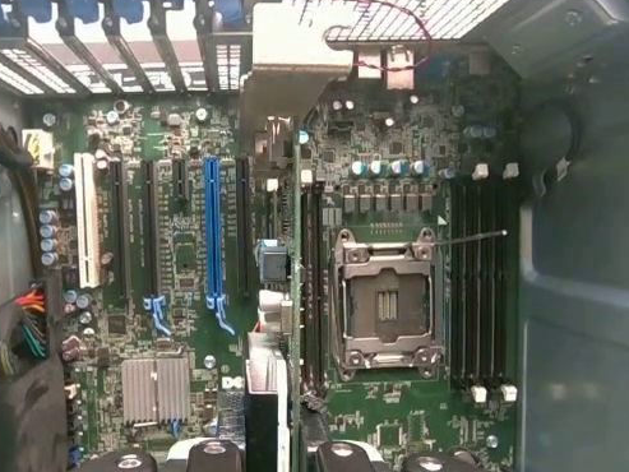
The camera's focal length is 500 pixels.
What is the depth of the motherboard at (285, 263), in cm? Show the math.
Actual size ≈ 31.6 cm
Edges: (44, 263), (516, 263)
Size in the image = 516 - 44 = 472 px
Depth = focal length × actual size / size in the image = 500 × 31.6 / 472 = 33.5 cm
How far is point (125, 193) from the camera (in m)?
0.330
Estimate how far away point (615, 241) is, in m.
0.256
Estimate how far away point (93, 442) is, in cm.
34.2
